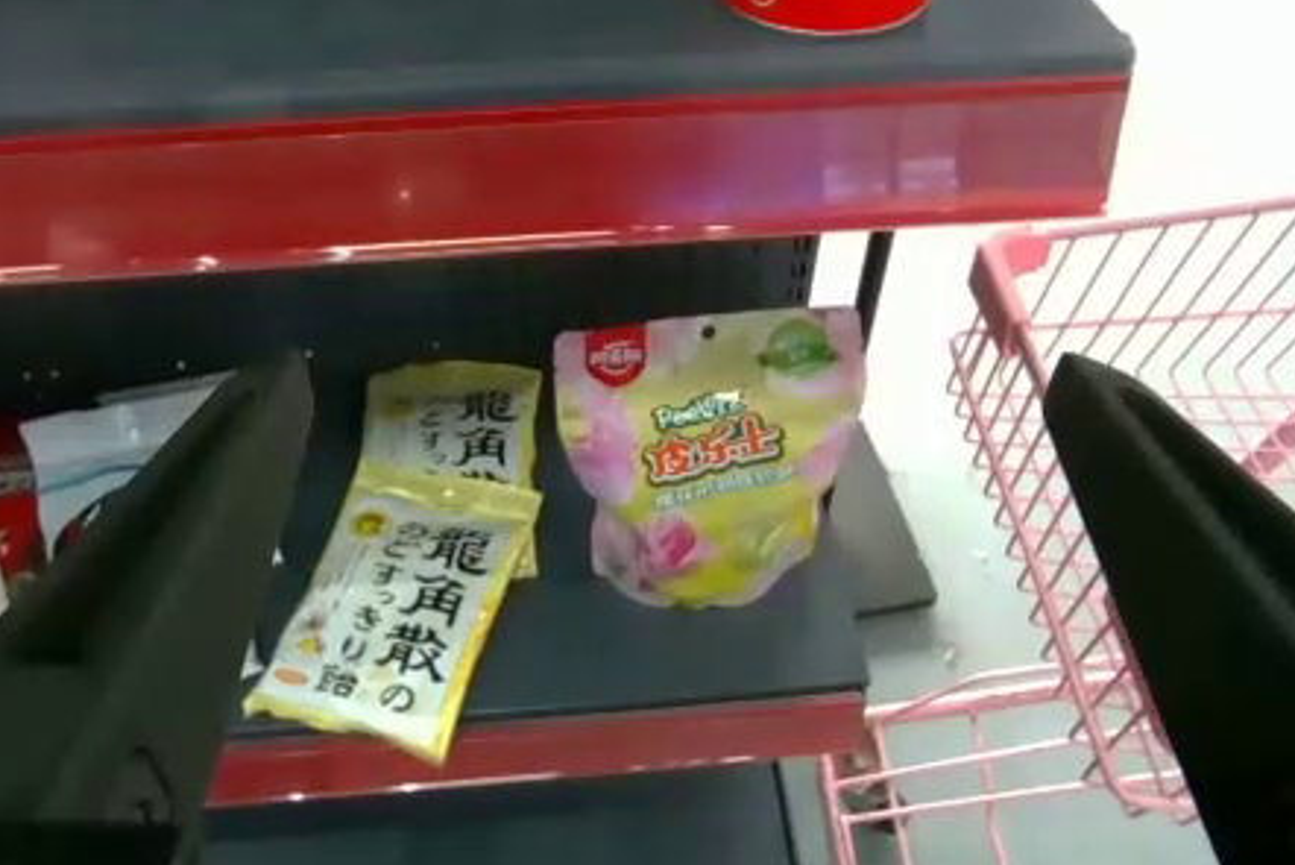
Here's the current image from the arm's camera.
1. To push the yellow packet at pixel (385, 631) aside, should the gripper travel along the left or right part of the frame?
Left
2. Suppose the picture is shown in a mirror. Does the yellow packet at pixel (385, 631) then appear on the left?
No
